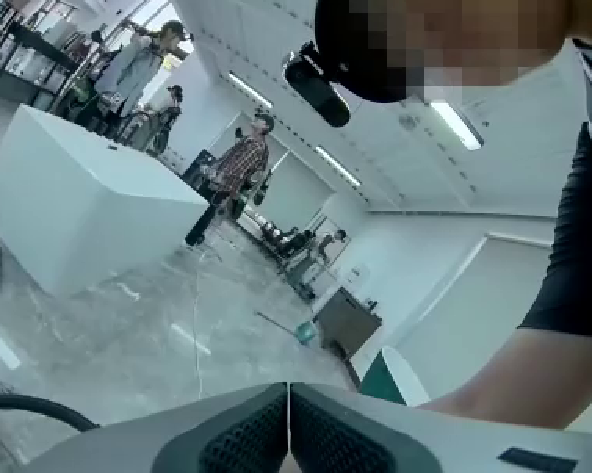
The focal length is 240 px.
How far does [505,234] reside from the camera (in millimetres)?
2340

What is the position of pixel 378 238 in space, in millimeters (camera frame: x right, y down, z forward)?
(1692, 26, 4778)

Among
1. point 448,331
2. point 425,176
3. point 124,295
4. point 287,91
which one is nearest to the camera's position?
point 124,295

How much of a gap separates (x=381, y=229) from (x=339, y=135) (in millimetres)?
2089

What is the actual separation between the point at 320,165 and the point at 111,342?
4752mm

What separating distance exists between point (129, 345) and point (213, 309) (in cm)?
90.7

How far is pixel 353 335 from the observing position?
2.931m

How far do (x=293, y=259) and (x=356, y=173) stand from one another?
7.356ft

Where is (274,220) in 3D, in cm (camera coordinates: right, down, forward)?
(-44.5, -35.3, 502.5)

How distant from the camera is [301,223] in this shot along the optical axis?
5.082 m

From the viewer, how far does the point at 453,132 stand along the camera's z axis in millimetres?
2388

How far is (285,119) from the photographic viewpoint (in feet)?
15.719

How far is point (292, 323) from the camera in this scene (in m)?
2.883

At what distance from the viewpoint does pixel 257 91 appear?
4495mm

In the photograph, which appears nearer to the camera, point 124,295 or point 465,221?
point 124,295

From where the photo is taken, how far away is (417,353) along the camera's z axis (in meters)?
2.332

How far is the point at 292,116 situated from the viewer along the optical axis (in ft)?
15.473

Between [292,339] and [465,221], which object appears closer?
[292,339]

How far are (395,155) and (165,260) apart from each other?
3.668 meters

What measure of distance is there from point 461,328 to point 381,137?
2958 mm

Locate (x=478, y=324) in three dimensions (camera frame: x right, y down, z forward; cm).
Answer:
(188.4, 84.5, 198.5)

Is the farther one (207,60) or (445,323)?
(207,60)

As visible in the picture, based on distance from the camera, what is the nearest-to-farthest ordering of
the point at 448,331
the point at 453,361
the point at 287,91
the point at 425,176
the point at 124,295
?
the point at 124,295 < the point at 453,361 < the point at 448,331 < the point at 425,176 < the point at 287,91
